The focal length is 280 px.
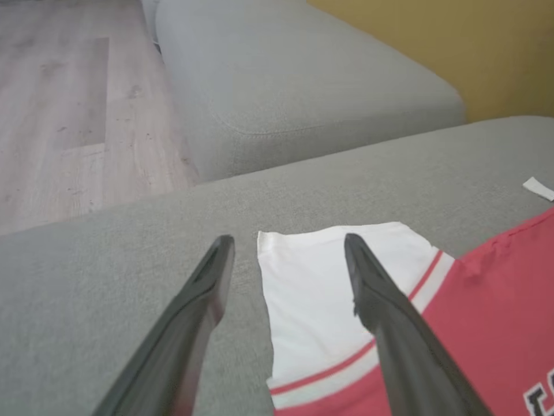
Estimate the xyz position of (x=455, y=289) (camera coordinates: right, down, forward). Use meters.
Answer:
(0.131, 0.059, 0.197)

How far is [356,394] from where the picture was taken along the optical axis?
0.152 metres

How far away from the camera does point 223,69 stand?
0.567 m

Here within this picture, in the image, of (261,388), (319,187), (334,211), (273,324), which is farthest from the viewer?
(319,187)

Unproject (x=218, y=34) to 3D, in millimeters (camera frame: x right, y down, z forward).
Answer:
(-141, -417, 693)

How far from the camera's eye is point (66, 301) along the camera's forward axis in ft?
0.661

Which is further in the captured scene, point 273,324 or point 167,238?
point 167,238

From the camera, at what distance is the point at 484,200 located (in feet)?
0.921

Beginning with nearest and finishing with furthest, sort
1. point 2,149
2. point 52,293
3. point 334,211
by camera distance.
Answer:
point 52,293, point 334,211, point 2,149

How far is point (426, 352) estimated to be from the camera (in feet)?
0.190

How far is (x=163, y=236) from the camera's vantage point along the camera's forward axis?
248 mm

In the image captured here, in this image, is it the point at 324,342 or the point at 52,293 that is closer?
the point at 324,342

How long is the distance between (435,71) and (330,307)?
733mm

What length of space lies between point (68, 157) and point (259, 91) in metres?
0.763

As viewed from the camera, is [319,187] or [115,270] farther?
[319,187]

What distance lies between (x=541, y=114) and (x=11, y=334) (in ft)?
3.177

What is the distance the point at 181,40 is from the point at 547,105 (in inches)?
35.51

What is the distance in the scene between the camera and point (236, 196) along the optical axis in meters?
0.289

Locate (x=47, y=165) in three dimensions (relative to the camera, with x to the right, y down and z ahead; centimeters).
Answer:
(-71.7, -13.2, 88.7)

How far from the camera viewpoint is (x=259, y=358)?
17.2 centimetres

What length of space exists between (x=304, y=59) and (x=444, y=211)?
1.500 feet

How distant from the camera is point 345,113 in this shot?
19.33 inches

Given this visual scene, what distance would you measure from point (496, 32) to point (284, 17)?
524 mm
